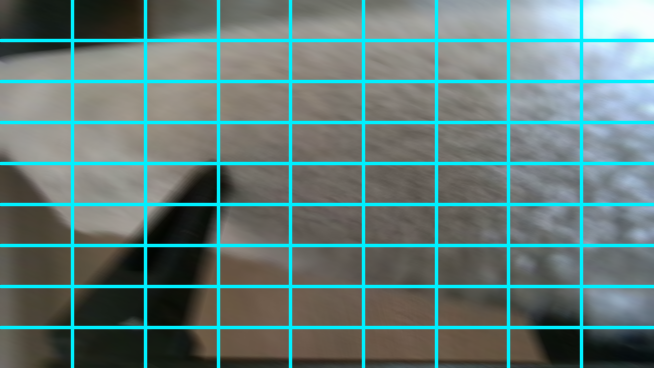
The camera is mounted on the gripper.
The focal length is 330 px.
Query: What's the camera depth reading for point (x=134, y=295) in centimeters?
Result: 7 cm.
